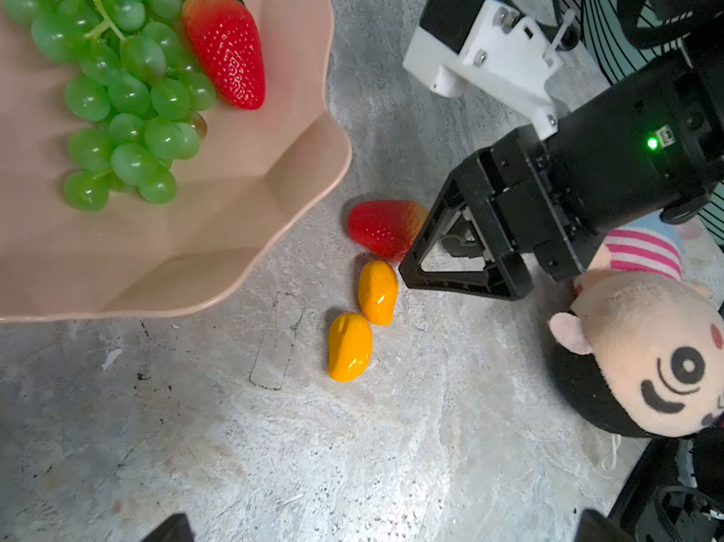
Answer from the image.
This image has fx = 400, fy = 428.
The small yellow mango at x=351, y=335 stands 0.8 in high.
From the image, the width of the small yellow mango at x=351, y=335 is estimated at 1.0 in.
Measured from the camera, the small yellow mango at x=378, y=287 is 9.8 in away.
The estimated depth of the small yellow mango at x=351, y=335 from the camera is 9.2 in.
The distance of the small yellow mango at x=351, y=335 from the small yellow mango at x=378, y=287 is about 1.4 in.
